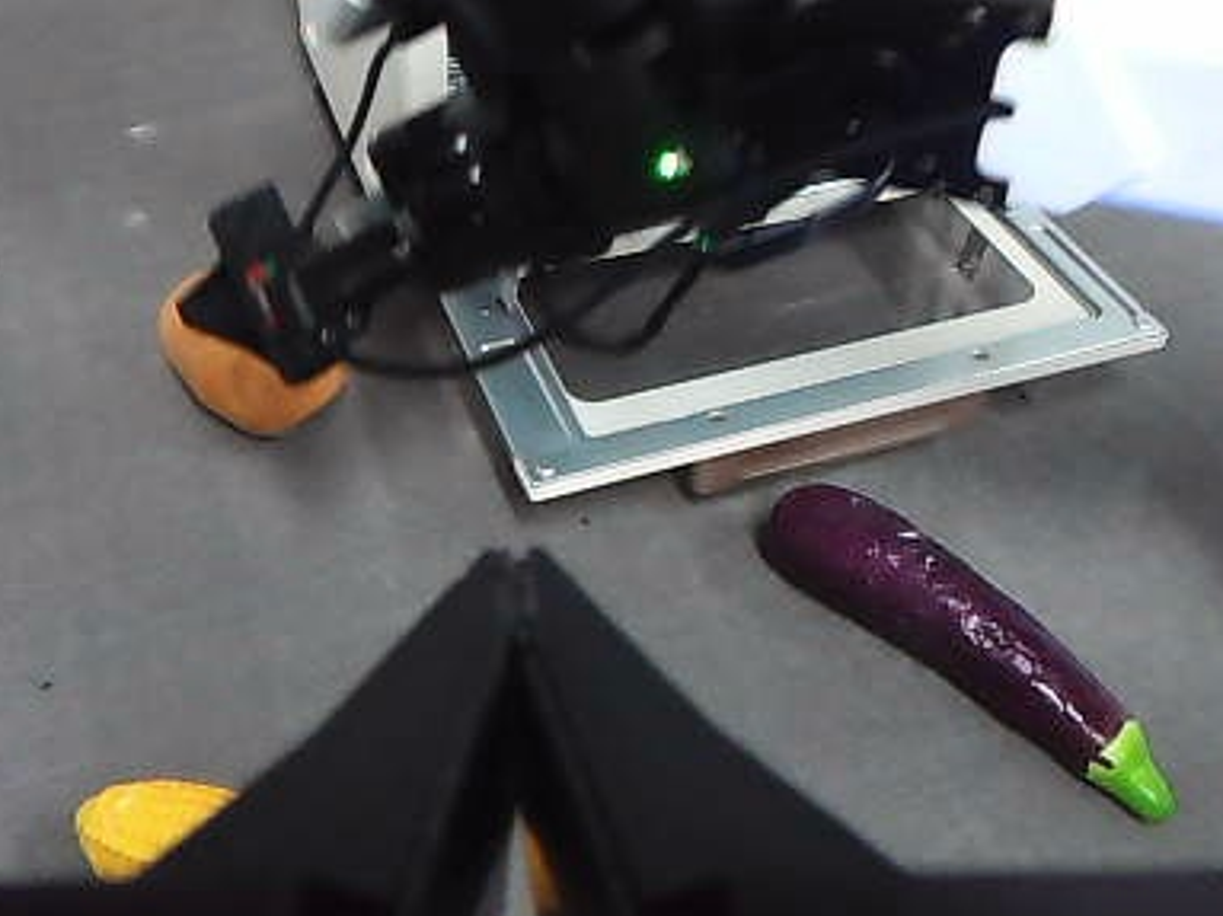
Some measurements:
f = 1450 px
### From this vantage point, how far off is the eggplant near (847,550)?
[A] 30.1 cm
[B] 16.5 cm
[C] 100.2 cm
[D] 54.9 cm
D

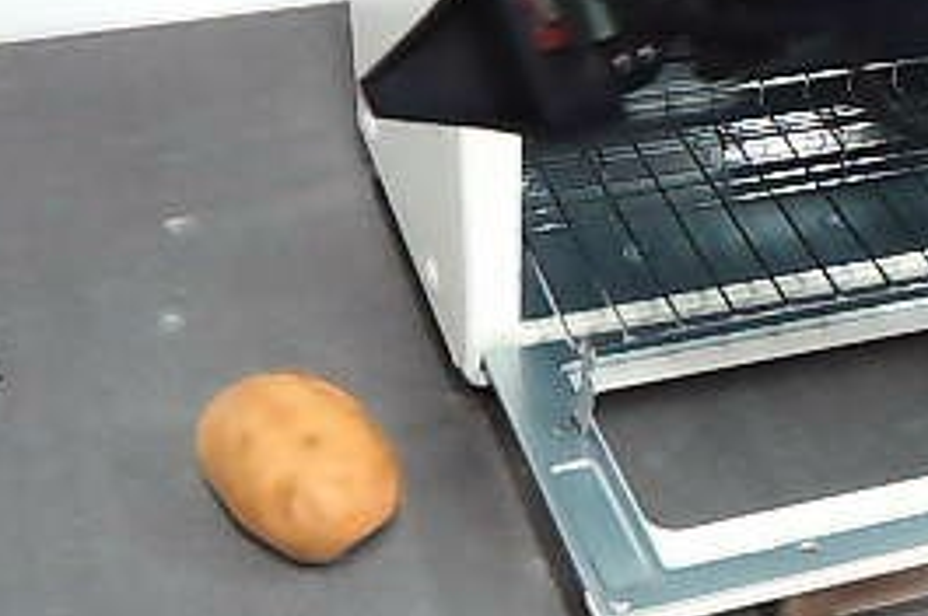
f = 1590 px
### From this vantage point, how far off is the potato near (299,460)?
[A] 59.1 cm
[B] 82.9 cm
A

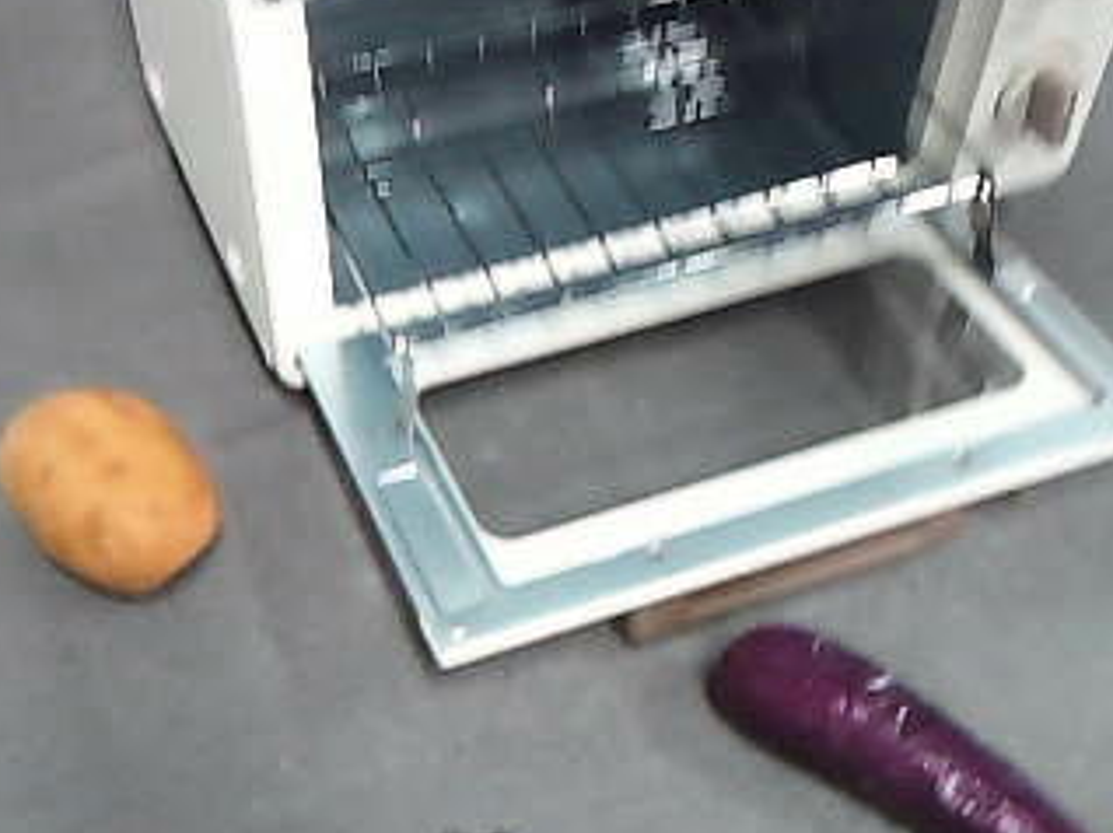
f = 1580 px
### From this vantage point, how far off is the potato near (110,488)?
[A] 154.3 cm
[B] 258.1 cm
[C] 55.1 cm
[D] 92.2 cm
C

